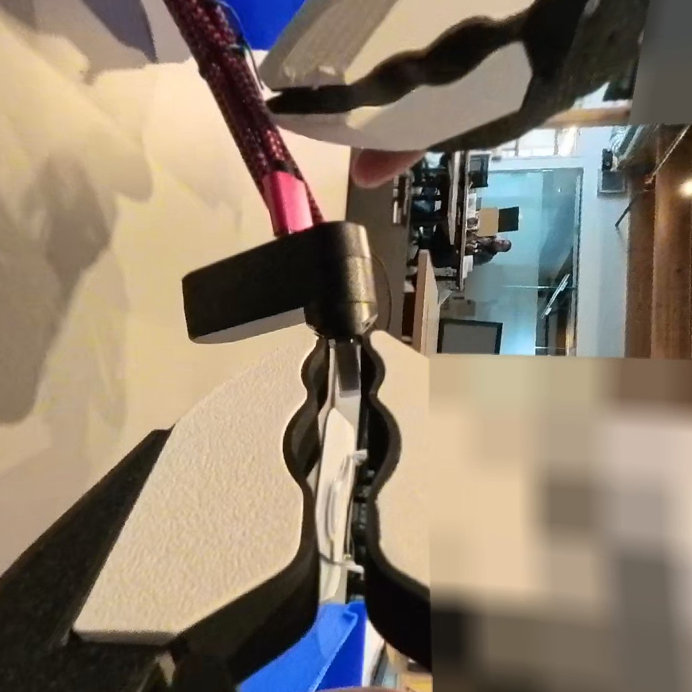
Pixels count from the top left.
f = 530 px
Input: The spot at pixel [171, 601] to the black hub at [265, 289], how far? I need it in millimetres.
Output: 90 mm
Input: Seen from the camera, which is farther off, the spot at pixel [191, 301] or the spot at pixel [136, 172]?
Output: The spot at pixel [136, 172]
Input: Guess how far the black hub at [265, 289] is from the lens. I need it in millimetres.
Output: 142 mm
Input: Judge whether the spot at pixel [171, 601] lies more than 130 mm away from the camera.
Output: No
